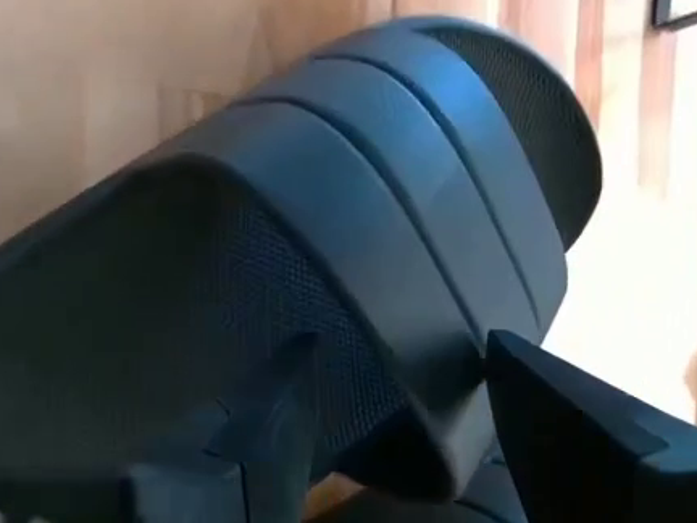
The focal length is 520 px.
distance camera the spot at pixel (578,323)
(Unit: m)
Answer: 0.228m
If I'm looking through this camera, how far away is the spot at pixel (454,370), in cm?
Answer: 10.2cm
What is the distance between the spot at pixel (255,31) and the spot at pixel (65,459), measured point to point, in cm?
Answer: 12.3cm
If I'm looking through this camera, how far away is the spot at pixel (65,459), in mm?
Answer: 129mm
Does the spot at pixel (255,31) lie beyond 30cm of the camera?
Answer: no
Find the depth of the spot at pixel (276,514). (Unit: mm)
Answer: 72mm
